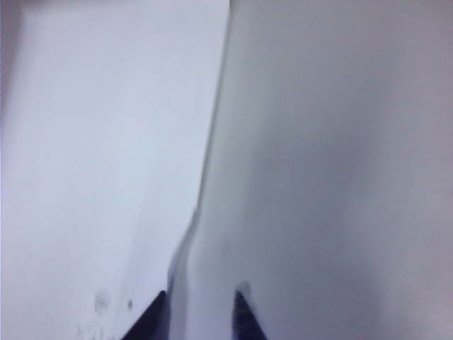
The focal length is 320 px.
If the jaws kept going straight ahead, would they pass within 0.04 m of the wrinkled paper at (107, 156)? (Y/N)
N

From the tips of the fingers, how far forward along the approach axis is the wrinkled paper at (107, 156), in metres? Digits only.
0.144

